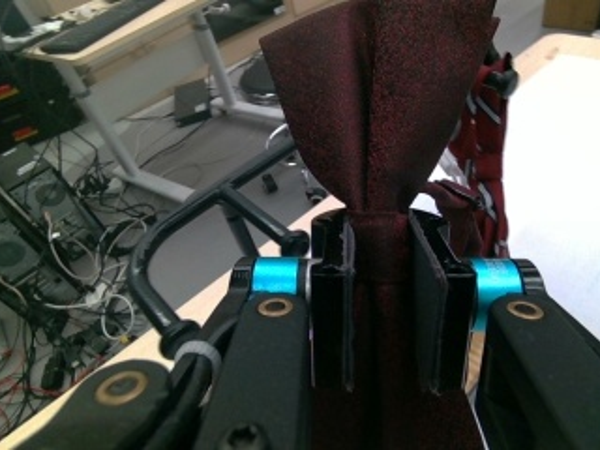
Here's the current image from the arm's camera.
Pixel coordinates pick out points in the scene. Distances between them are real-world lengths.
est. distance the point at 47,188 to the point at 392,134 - 1.6 metres
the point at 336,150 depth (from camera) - 0.1 metres
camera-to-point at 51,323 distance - 1.3 metres
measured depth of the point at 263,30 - 2.6 metres
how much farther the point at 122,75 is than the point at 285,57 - 1.5 metres
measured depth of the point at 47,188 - 1.4 metres
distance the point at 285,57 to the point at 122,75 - 1.8 metres
